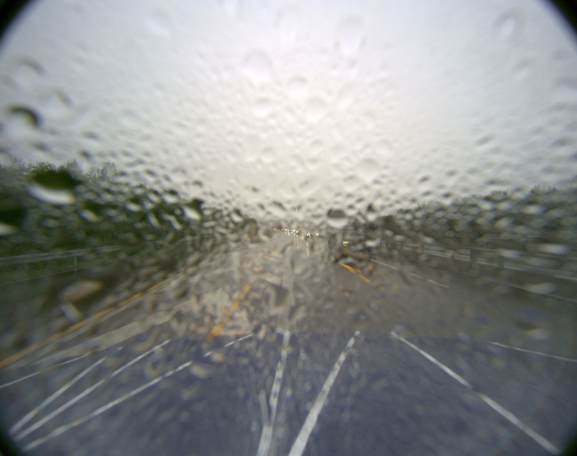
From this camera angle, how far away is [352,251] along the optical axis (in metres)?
10.5

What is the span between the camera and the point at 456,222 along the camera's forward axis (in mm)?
45814

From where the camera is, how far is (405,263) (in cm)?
929

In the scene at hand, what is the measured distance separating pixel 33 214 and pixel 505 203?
5839cm

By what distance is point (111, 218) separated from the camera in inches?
650

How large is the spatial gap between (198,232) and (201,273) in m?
36.7

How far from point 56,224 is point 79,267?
18.9 feet

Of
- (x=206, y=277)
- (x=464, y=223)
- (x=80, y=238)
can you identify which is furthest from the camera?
(x=464, y=223)

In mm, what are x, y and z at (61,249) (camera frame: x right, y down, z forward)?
(-13785, 1136, 12258)

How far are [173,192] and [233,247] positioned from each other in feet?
72.7

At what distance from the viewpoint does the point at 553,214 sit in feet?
95.4

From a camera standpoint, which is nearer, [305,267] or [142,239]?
[305,267]

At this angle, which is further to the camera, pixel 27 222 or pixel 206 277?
pixel 27 222

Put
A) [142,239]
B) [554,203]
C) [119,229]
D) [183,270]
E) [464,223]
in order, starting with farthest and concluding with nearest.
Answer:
[464,223]
[554,203]
[142,239]
[119,229]
[183,270]

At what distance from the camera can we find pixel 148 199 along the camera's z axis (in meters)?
23.6

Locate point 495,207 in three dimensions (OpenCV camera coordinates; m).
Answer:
(38.16, -4.25, 37.55)

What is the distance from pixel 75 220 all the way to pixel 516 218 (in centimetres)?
5664

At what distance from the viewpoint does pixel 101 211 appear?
52.1 ft

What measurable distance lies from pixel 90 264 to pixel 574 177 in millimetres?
53080

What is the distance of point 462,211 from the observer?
45533mm

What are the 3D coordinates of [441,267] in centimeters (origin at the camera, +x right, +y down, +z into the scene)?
(521, 129, 695)

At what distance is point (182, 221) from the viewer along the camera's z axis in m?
32.0

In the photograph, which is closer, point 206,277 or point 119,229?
point 206,277
